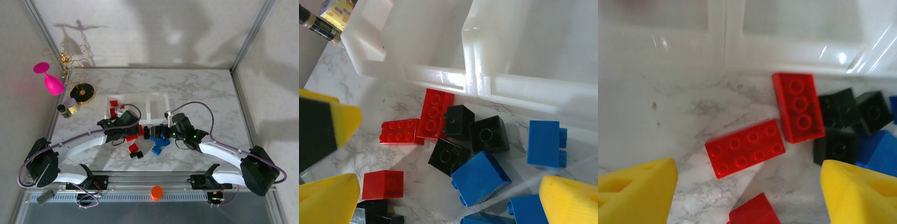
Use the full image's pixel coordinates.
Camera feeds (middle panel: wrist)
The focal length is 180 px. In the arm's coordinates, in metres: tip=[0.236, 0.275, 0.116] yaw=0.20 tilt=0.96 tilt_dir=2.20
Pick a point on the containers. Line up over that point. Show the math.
Containers: pixel (435, 75)
Spot straight below the gripper: (494, 187)
Gap right in the image: about -0.052 m
Gap up in the image: about 0.118 m
Image right, in the arm's axes = (cos(yaw), sin(yaw)) = (cos(0.20), sin(0.20)) = (0.980, 0.199)
Image up, in the arm's axes = (-sin(yaw), cos(yaw)) = (-0.199, 0.980)
Move = gap right * image right + gap up * image up = -0.052 * (0.980, 0.199) + 0.118 * (-0.199, 0.980) = (-0.074, 0.105) m
New position = tip + move = (0.236, 0.275) + (-0.074, 0.105) = (0.162, 0.380) m
Length of the move = sqrt((-0.074)^2 + 0.105^2) = 0.128 m
Lined up before the move (within 0.02 m)? 0.128 >= 0.02, so no
